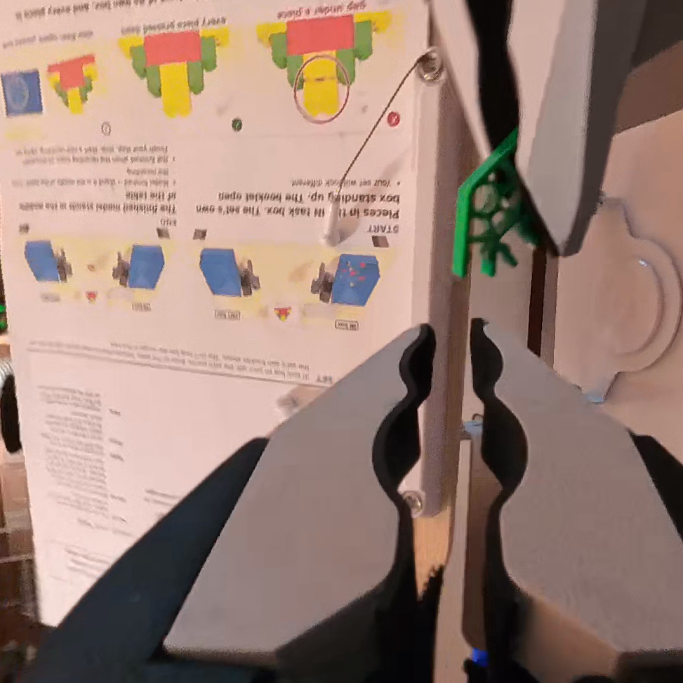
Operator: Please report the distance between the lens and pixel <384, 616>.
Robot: Close to 0.067 m.
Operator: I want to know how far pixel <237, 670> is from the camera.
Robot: Its depth is about 0.062 m.
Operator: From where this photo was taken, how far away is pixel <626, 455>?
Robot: 0.082 m from the camera.
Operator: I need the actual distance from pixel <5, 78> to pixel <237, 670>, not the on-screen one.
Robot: Around 0.414 m.
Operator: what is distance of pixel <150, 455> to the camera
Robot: Estimated at 0.367 m.
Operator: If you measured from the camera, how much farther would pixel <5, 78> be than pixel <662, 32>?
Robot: Pixel <5, 78> is 0.273 m farther back.
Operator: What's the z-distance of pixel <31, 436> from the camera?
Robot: Roughly 0.422 m from the viewpoint.
